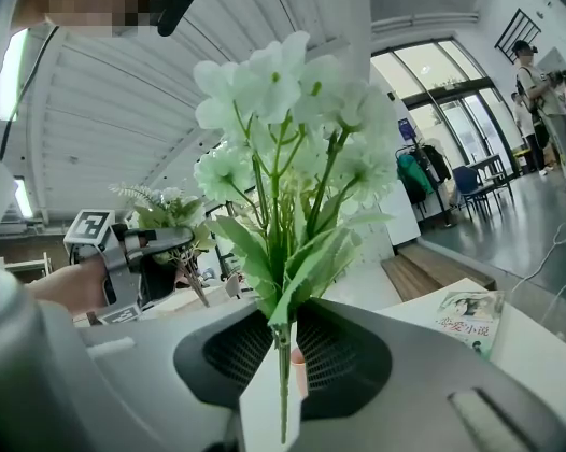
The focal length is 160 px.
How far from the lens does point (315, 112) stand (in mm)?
83

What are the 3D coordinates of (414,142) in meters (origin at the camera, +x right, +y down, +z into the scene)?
(2.404, -1.507, 2.246)

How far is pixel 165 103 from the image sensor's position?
135.7 centimetres

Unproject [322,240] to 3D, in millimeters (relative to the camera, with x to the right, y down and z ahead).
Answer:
(23, 9, 94)

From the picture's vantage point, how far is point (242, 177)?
4.20 inches

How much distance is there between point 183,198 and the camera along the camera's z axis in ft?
0.85

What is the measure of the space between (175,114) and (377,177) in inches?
96.86

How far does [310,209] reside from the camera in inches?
3.99

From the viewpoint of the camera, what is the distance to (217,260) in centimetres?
382.1

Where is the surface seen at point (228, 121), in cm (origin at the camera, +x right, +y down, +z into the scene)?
(-3.5, -6.6, 8.9)

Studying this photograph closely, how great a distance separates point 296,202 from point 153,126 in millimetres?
2574

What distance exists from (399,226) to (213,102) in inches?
116.84

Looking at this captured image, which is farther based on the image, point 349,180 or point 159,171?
point 159,171

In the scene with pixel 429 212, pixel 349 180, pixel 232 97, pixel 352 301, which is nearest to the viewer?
pixel 232 97

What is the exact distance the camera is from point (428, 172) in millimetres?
2104

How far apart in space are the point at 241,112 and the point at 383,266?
2.80 m

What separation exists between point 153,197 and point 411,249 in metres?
2.96

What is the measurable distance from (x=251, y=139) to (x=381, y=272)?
269.8 centimetres

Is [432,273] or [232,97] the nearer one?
[232,97]

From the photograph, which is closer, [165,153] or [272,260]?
[272,260]

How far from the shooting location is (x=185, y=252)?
0.25m

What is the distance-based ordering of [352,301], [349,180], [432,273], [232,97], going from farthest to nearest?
[352,301]
[432,273]
[349,180]
[232,97]

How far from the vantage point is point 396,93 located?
2.39 m
